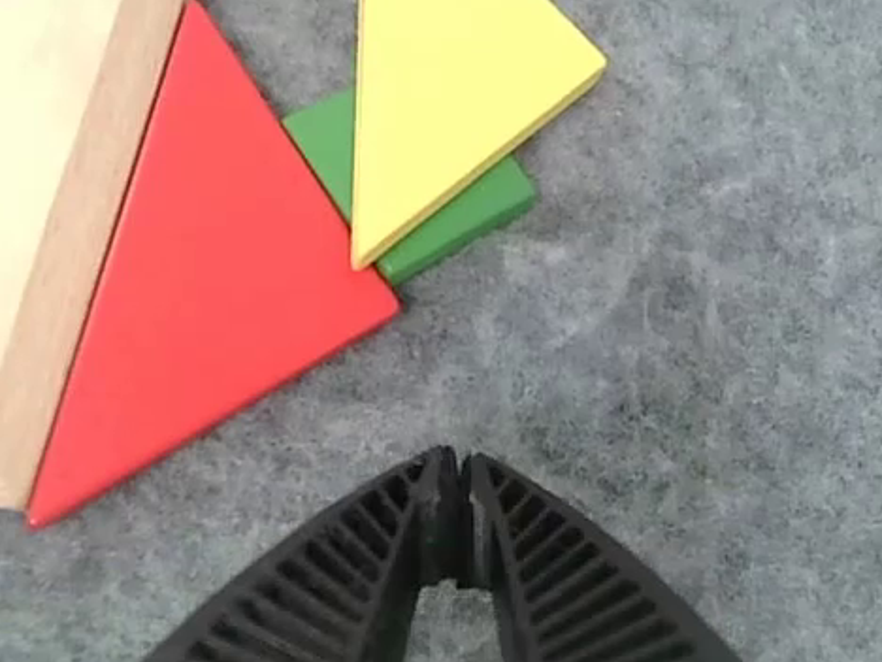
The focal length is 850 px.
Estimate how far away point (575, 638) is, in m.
0.094
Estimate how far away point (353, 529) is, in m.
0.113
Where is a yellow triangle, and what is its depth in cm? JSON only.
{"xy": [445, 57], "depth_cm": 16.6}
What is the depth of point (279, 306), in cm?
14.8
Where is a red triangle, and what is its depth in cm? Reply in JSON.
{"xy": [212, 283], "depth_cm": 14.6}
